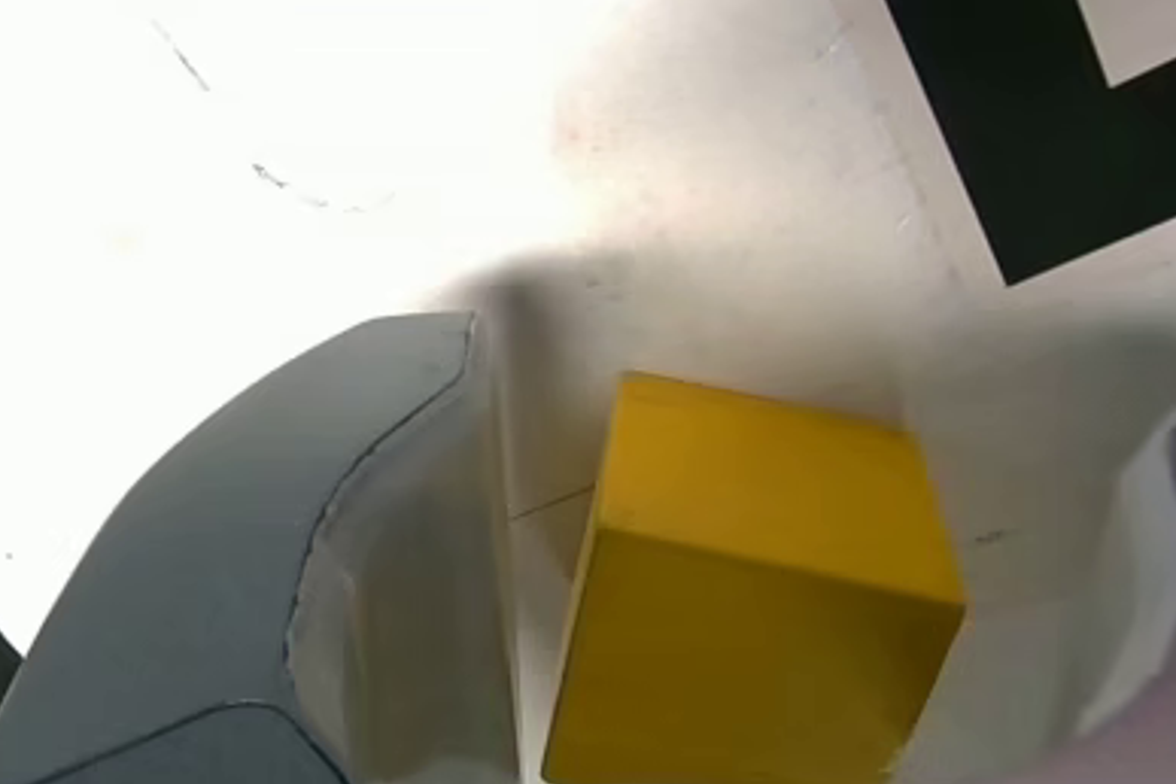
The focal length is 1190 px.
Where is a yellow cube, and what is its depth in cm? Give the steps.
Pixel: (764, 584)
Endpoints: (574, 575), (952, 639)
Apparent size = √((952 − 574)² + (639 − 575)²) = 383 px
Real size ≈ 4.0 cm
Distance from the camera = focal length × real size / apparent size = 1190 × 4.0 / 383 = 12.4 cm
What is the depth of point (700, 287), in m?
0.154
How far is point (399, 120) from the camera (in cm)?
15.1
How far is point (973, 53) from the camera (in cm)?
13.5
